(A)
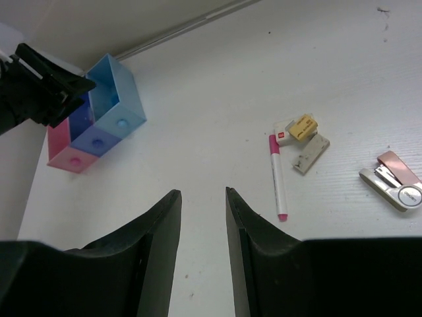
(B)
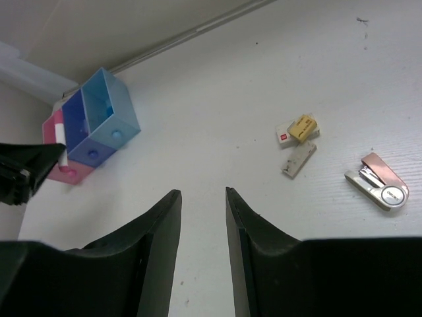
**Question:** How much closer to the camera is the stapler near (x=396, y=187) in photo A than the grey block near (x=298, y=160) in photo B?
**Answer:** 0.078 m

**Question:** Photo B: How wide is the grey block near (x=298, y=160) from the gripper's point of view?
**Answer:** 0.022 m

